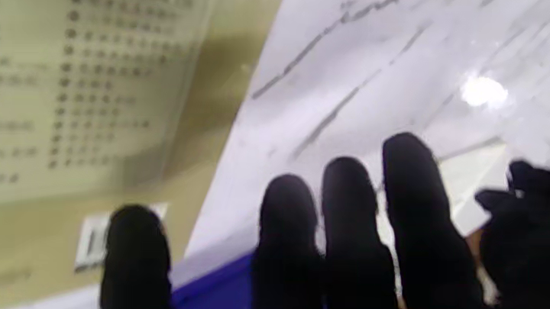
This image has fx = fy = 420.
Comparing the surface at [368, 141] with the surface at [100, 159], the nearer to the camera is the surface at [100, 159].
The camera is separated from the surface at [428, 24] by 0.227 m.
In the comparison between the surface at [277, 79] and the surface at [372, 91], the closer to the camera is the surface at [277, 79].
